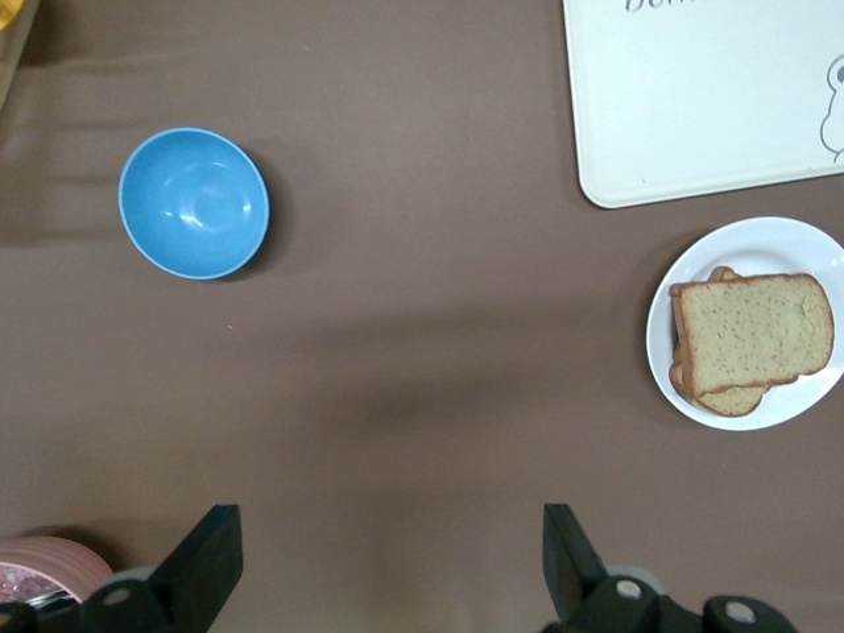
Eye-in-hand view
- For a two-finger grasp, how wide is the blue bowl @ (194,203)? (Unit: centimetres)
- approximately 13.3 centimetres
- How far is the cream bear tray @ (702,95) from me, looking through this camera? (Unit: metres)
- approximately 0.496 metres
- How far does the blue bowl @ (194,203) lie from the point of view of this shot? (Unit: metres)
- approximately 0.503 metres
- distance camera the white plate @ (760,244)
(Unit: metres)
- approximately 0.510 metres
